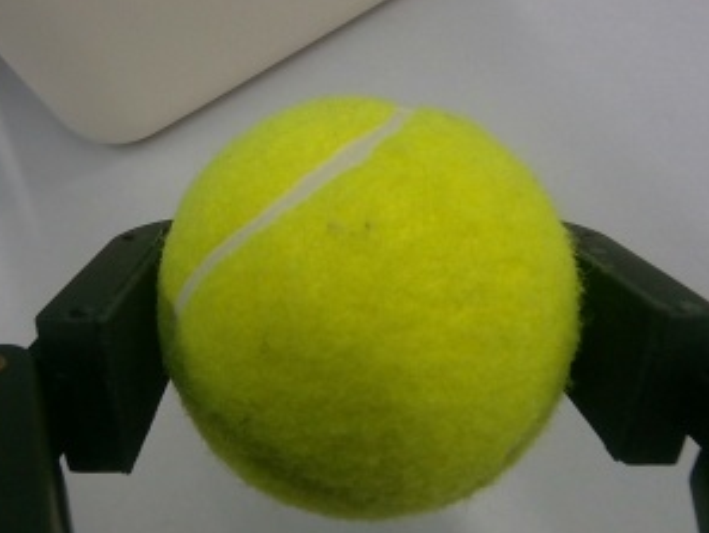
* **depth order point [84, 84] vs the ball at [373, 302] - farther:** Point [84, 84]
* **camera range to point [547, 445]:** 7.4 inches
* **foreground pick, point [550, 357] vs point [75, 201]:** Point [550, 357]
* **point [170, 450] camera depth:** 7.6 inches
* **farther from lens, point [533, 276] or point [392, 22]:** Point [392, 22]
